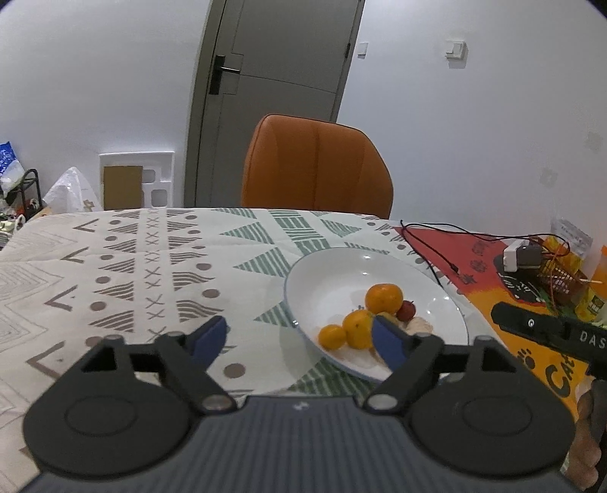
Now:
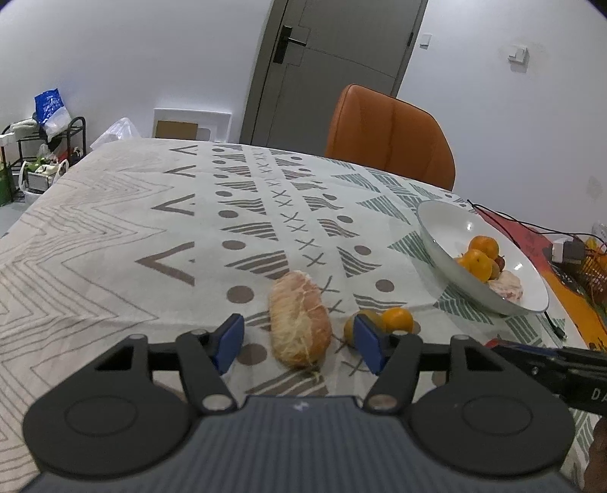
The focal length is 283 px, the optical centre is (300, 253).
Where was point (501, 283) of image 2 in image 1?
hidden
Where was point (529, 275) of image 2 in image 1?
[445, 316]
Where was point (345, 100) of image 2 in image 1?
[259, 134]
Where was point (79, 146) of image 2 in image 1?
[35, 198]
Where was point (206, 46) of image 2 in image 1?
[143, 86]
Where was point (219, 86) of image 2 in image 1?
[159, 125]
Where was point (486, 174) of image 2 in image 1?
[433, 181]
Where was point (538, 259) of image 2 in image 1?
[485, 275]
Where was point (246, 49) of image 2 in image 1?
[181, 85]
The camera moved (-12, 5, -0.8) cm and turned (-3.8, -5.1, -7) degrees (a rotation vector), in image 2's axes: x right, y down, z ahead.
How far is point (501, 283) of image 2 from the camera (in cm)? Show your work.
Match in image 1: hidden, so can't triangulate
Estimated depth ≈ 26.2 cm
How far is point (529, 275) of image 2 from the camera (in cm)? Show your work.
Match in image 1: (445, 316)
Lens distortion: too large to triangulate
Estimated depth ≈ 28.5 cm
